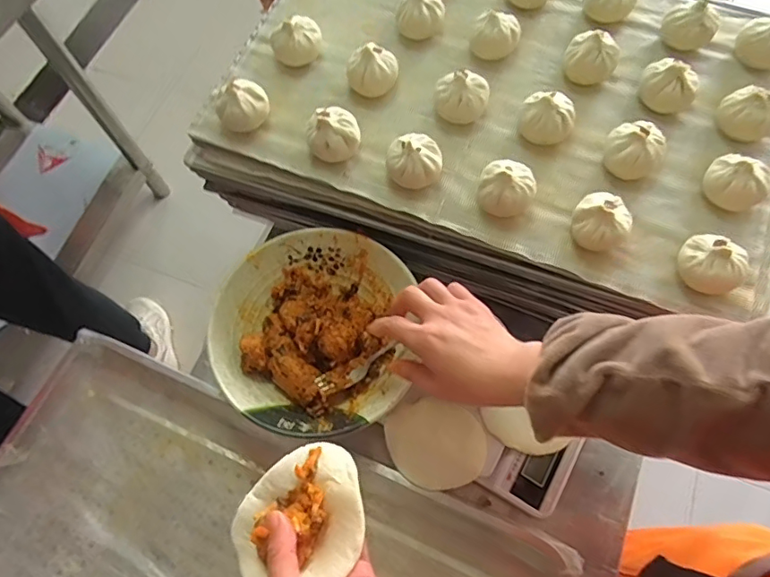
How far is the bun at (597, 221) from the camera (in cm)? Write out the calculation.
Opposite edges: (570, 221), (633, 221)
Physical size ≈ 5.8 cm
Apparent size = 633 - 570 = 63 px
Focal length ≈ 520 px
Depth = focal length × physical size / apparent size = 520 × 5.8 / 63 = 47.9 cm
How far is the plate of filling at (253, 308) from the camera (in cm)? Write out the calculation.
Opposite edges: (215, 381), (408, 381)
Physical size ≈ 20.8 cm
Apparent size = 408 - 215 = 193 px
Depth = focal length × physical size / apparent size = 520 × 20.8 / 193 = 56.0 cm
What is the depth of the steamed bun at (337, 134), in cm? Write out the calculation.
Opposite edges: (333, 105), (333, 163)
Physical size ≈ 6.0 cm
Apparent size = 163 - 105 = 58 px
Depth = focal length × physical size / apparent size = 520 × 6.0 / 58 = 53.8 cm
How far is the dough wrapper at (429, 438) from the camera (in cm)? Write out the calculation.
Opposite edges: (385, 442), (487, 442)
Physical size ≈ 10.4 cm
Apparent size = 487 - 385 = 102 px
Depth = focal length × physical size / apparent size = 520 × 10.4 / 102 = 53.0 cm
